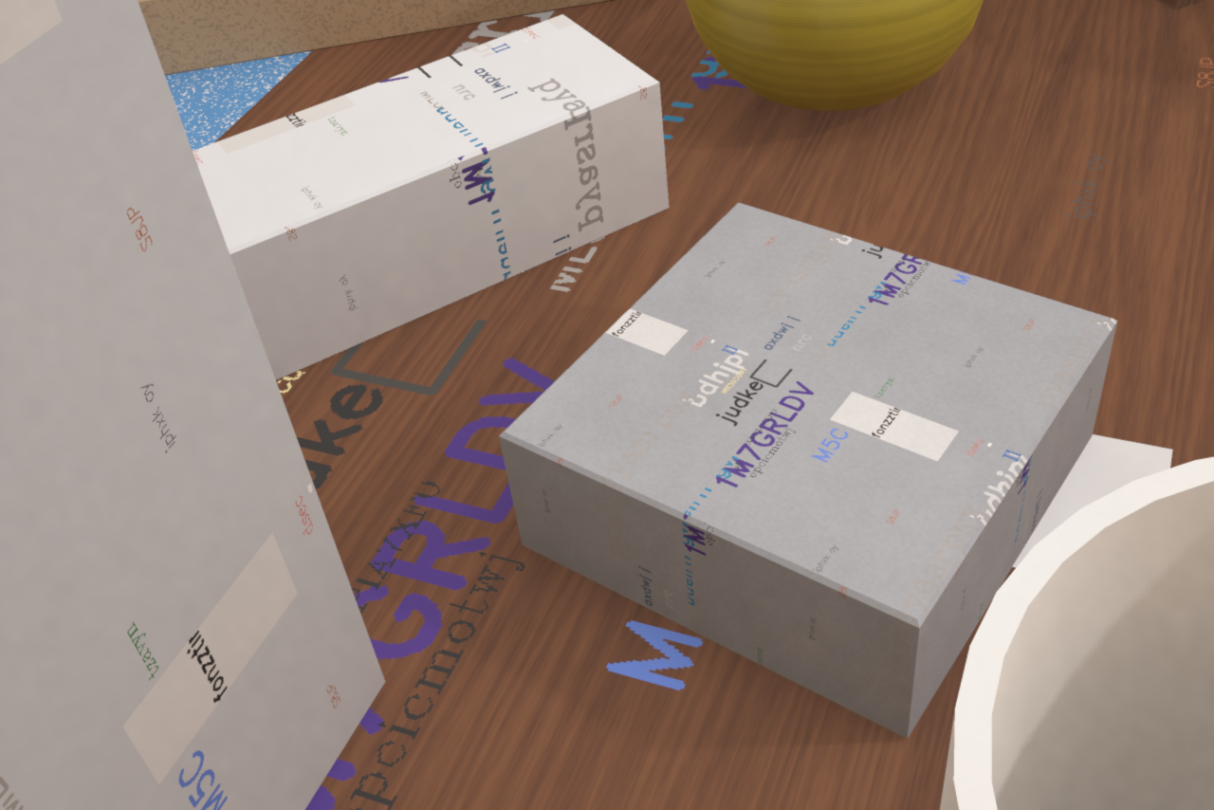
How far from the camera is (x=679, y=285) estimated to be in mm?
259

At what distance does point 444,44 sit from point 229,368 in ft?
0.86

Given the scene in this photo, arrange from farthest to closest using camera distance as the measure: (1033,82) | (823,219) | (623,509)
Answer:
(1033,82)
(823,219)
(623,509)

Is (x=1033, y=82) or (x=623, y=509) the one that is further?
(x=1033, y=82)

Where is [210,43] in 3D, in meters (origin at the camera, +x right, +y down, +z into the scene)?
(-0.124, -0.113, 0.408)

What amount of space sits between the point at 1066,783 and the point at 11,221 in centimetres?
13.7

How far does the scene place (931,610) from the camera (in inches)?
7.76

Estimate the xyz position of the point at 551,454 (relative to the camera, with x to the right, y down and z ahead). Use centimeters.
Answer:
(-1.0, 0.9, 22.8)

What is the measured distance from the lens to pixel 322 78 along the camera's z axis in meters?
0.40

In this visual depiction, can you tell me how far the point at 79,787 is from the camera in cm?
16.3

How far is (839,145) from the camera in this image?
0.35 metres

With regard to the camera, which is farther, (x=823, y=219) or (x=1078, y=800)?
(x=823, y=219)

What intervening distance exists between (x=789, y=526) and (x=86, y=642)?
0.350ft

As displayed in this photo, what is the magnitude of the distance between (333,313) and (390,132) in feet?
0.15

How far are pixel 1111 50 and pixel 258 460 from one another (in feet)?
0.94

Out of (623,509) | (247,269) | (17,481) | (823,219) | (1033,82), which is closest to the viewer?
(17,481)

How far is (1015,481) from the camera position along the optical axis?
21.5 cm

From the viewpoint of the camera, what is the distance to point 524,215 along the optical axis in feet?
1.01

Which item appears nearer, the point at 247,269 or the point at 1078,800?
the point at 1078,800

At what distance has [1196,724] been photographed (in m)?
0.16

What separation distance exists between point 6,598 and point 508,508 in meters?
0.13

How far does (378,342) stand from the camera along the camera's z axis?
1.000 feet

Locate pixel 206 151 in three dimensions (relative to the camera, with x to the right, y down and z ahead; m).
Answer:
(-0.093, -0.059, 0.303)
